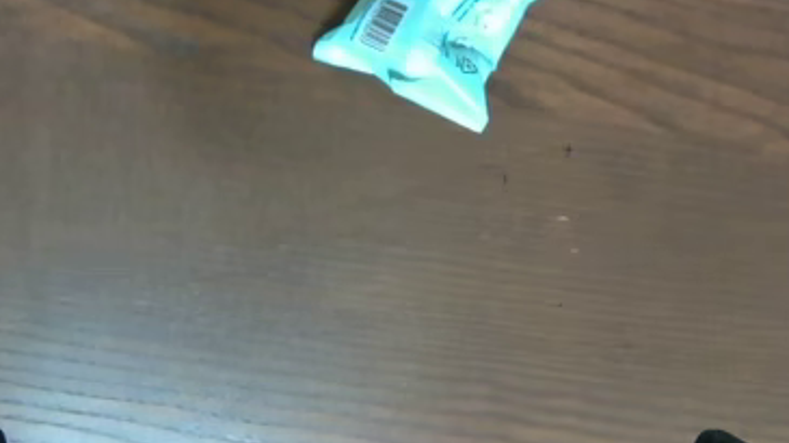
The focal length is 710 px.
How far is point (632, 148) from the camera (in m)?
0.37
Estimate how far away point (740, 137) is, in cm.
38.5
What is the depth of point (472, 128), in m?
0.33
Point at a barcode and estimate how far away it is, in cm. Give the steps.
Location: (383, 24)
Edge pixels: (371, 45), (396, 0)
Apparent size = sqrt((396 - 371)^2 + (45 - 0)^2) = 51 px
Actual size: about 2.2 cm
Depth = focal length * actual size / apparent size = 710 * 2.2 / 51 = 30.6 cm
